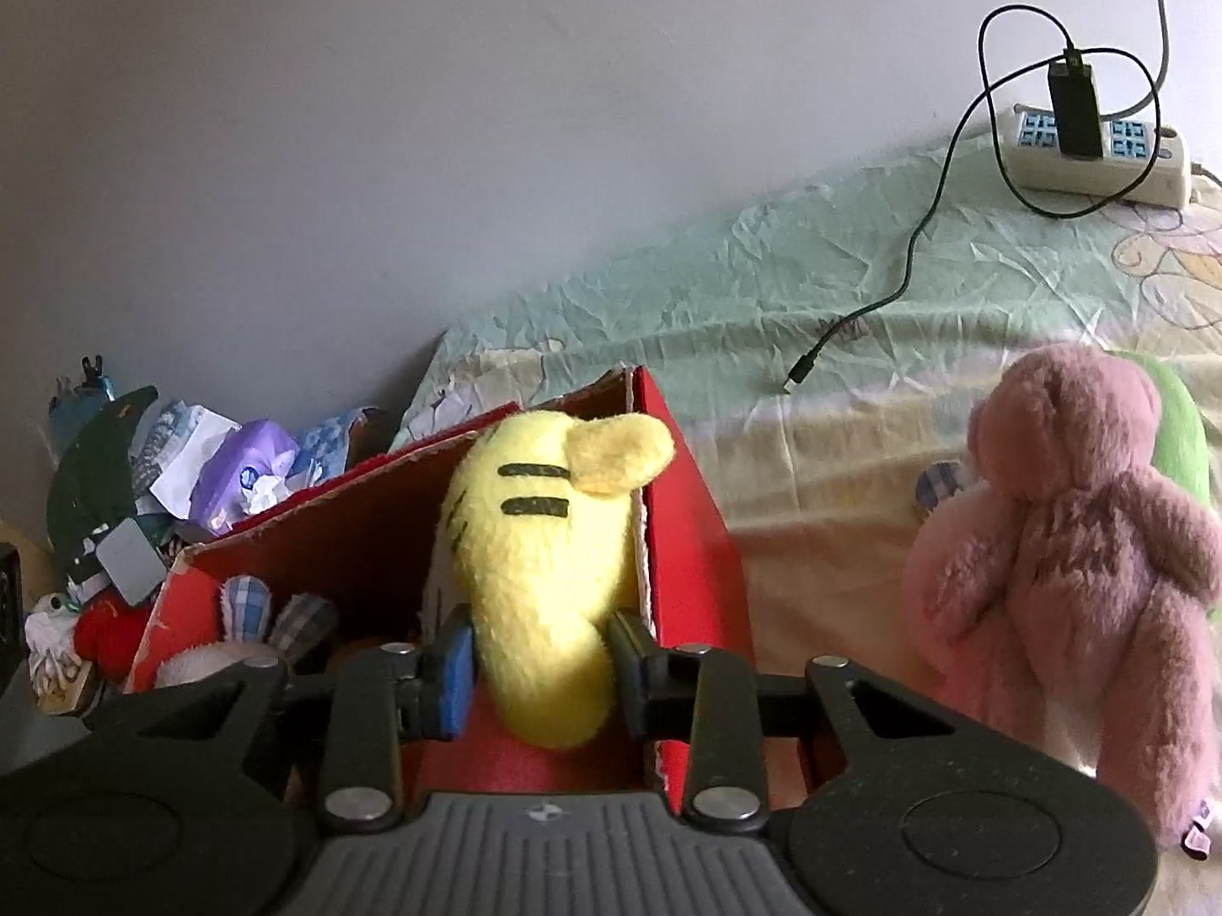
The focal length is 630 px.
**Question:** How far from the pink plush at (1069, 581) is the yellow tiger plush at (536, 511), in millimeters?
**Answer:** ~143 millimetres

**Question:** To grasp the yellow tiger plush at (536, 511), what opening width is needed, in millimeters?
**Answer:** ~49 millimetres

**Question:** Determine whether the red box or the yellow tiger plush at (536, 511) is closer to the camera.
**Answer:** The yellow tiger plush

